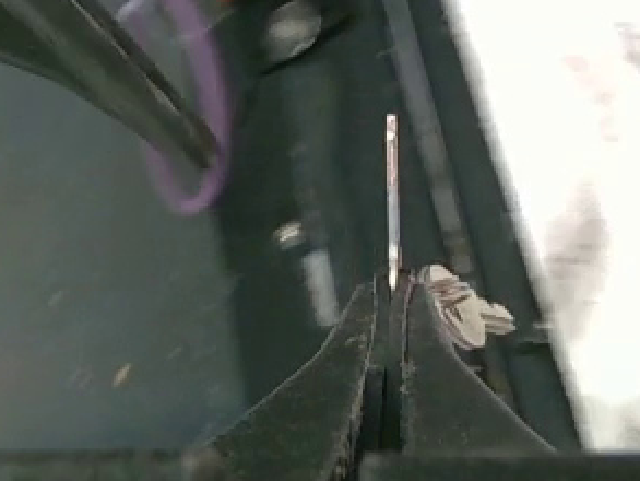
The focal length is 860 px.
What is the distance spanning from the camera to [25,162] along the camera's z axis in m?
0.58

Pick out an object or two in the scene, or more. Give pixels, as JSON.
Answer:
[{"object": "key", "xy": [392, 186]}]

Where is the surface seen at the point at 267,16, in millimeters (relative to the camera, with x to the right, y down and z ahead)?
(-26, -115, 441)

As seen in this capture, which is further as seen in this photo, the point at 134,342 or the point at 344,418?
the point at 134,342

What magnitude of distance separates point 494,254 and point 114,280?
0.24m

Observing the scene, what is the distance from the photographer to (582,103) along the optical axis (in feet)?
1.04

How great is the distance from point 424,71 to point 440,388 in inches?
11.61

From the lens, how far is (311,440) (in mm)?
83

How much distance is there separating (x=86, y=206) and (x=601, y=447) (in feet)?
1.12

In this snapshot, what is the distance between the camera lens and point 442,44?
1.210 ft

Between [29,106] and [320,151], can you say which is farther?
[29,106]

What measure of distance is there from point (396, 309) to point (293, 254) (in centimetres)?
27.9

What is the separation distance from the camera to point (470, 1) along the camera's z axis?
0.36 meters

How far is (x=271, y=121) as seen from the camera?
0.43 meters

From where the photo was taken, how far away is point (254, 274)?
42.2cm

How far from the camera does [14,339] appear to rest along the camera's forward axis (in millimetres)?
558

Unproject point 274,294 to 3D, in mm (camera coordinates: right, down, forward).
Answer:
(-20, 25, 411)

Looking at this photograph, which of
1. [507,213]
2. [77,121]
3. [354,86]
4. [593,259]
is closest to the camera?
[593,259]
